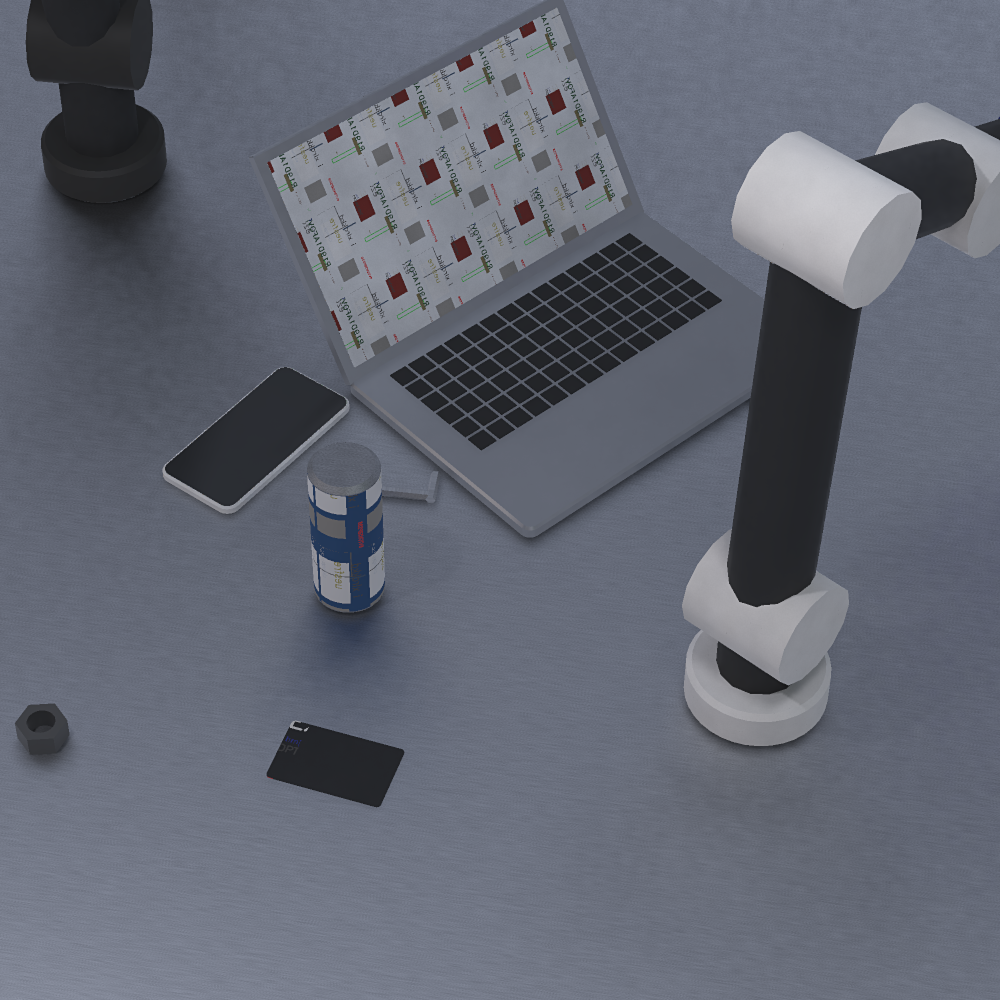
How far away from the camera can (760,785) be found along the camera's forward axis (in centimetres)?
197.6

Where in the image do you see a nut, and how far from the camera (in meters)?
(38,719), 2.002 meters

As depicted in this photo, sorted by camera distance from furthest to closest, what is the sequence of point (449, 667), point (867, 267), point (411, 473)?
point (411, 473), point (449, 667), point (867, 267)

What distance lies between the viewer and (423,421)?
2207 millimetres

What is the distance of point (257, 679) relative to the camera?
6.691ft

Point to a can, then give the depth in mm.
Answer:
(346, 526), 2011 mm

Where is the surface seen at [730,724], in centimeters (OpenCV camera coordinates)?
(16.3, 15.9, 198.5)

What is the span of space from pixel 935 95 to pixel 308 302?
24.22 inches

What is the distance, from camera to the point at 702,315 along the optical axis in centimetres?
229.4

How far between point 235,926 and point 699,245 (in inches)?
30.61

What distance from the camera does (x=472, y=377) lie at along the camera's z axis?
7.349 feet

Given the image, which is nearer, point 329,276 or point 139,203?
point 329,276

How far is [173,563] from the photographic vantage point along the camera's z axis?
2117 mm

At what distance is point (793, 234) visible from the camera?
1.696m

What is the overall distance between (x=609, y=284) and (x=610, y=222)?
0.073m

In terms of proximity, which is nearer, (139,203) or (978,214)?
(978,214)

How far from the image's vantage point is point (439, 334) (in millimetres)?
2276

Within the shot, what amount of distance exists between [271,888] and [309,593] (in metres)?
0.269

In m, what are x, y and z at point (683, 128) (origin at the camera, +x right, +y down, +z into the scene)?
(0.162, -0.328, 2.479)
